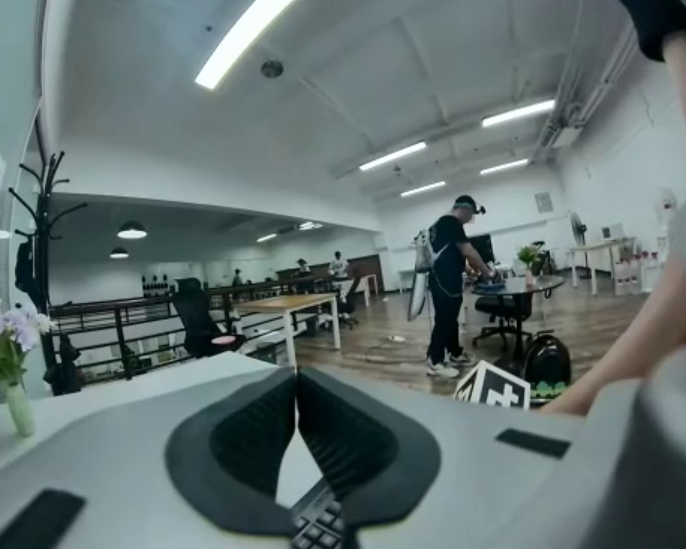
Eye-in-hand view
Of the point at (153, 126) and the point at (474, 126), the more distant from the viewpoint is the point at (474, 126).
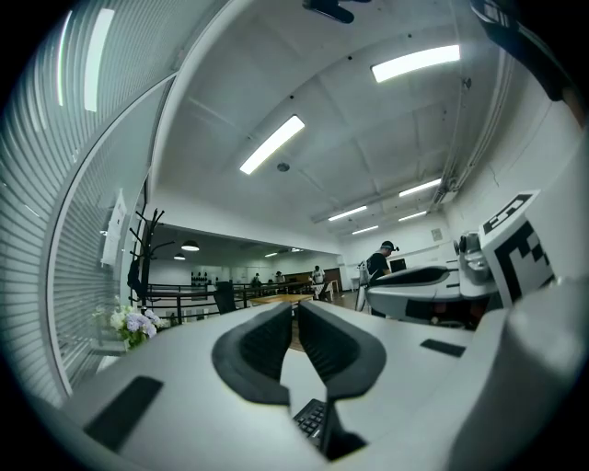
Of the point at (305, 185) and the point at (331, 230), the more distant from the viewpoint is the point at (331, 230).
